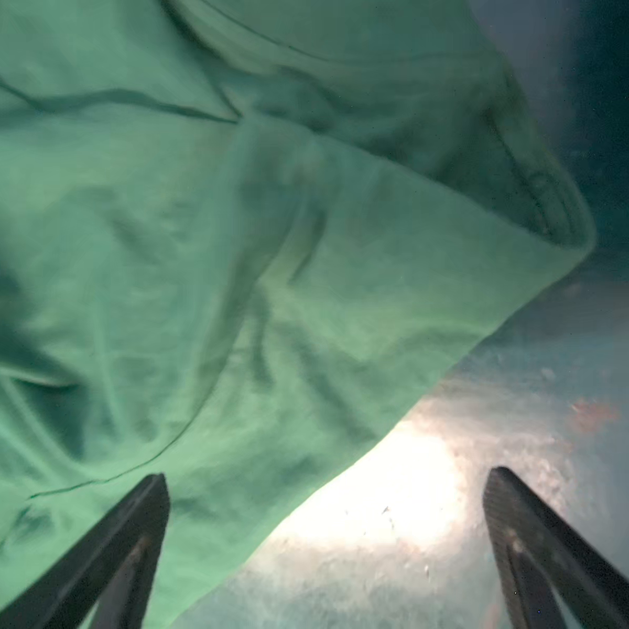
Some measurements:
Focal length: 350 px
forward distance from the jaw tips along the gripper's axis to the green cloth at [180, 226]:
7.5 cm
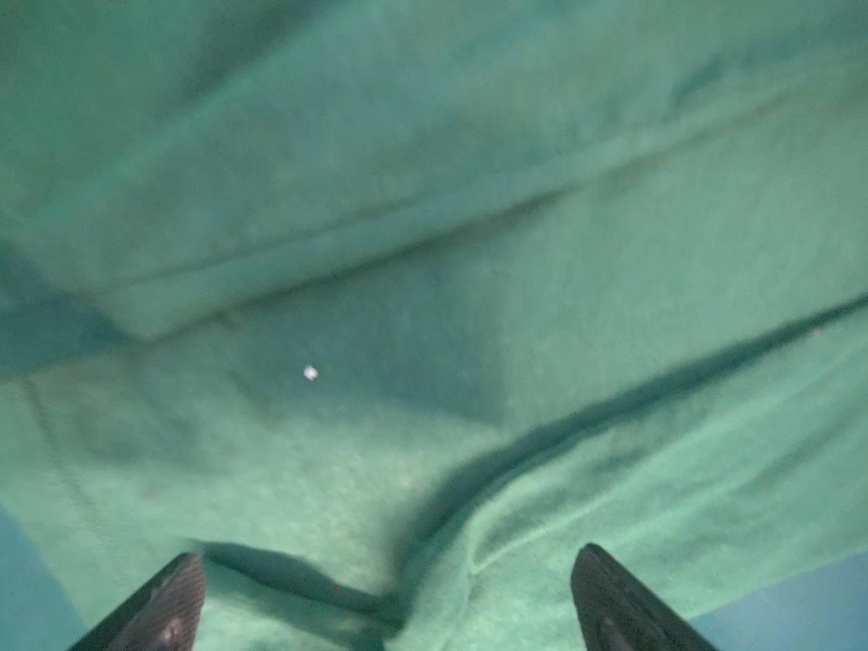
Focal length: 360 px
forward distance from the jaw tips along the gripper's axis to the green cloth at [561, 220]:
5.3 cm
